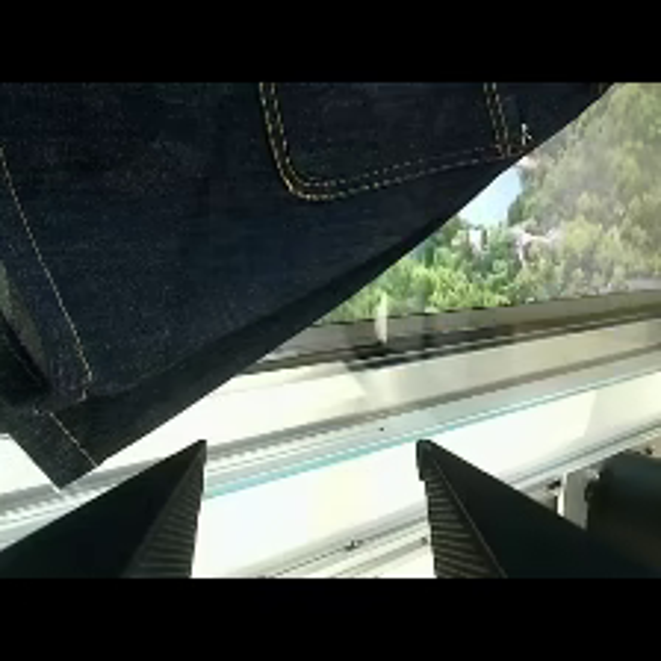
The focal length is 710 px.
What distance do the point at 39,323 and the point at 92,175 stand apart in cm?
5.7

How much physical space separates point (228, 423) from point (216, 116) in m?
0.145

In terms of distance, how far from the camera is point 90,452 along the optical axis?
0.286 metres

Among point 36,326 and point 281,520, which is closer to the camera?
point 36,326

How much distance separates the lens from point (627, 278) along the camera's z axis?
55.5 centimetres

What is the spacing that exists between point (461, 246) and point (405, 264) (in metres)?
0.047

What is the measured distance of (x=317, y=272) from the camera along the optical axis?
0.326 meters

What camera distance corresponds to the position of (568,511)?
52.2cm

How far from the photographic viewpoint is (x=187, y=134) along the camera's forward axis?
0.914ft

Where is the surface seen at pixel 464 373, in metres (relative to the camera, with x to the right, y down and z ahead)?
(0.100, 0.020, 0.451)

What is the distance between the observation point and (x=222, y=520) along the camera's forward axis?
1.163 ft

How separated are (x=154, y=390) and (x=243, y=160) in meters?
0.103

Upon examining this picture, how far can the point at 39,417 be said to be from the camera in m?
0.269

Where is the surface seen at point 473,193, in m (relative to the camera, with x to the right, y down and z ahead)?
(0.093, -0.084, 0.398)

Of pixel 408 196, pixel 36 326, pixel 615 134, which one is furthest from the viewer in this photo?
pixel 615 134

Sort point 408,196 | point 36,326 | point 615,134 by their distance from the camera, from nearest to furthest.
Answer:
point 36,326 → point 408,196 → point 615,134

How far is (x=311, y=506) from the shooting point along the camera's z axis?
0.389m

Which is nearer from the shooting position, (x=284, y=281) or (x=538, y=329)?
(x=284, y=281)

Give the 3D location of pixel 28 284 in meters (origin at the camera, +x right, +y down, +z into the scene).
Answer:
(-0.097, -0.020, 0.245)

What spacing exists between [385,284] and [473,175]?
0.078 metres

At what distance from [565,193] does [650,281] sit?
149 millimetres

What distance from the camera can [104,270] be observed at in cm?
26.3
